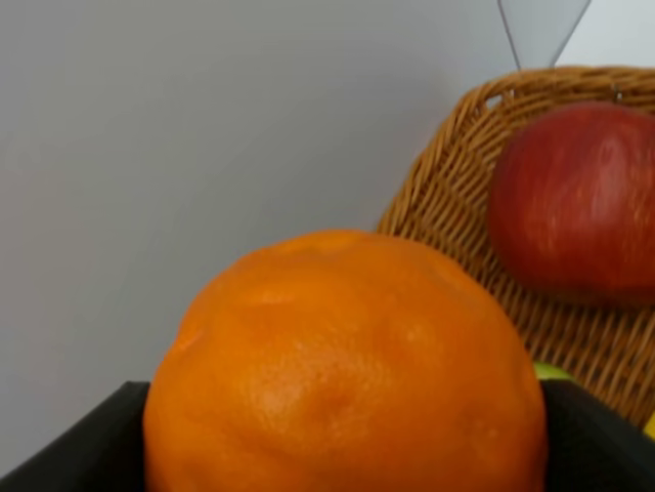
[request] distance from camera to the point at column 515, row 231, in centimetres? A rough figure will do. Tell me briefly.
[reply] About 23 cm from the camera.
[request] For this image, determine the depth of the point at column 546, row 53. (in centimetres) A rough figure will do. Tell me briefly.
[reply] Close to 36 cm.
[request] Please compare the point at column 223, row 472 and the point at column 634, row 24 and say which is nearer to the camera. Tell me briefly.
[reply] The point at column 223, row 472, it seems.
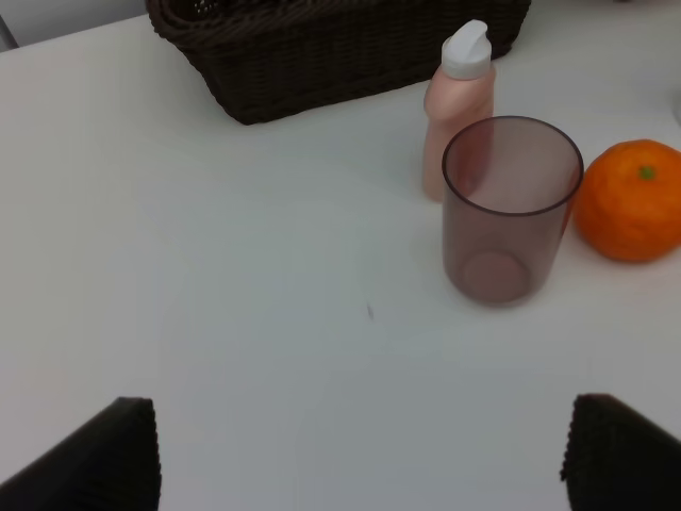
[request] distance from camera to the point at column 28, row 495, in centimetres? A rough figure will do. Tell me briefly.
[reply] About 8 cm from the camera.
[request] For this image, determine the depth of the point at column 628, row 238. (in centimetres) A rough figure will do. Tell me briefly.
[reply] Close to 39 cm.
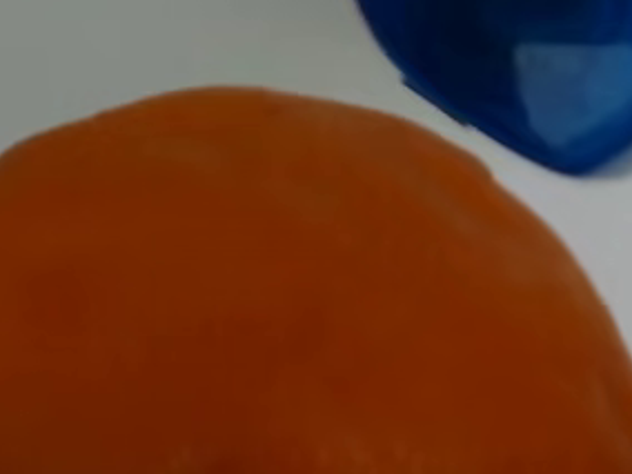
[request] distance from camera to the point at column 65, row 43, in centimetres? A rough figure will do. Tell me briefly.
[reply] About 33 cm from the camera.
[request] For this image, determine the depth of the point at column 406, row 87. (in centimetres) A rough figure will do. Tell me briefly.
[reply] Close to 33 cm.
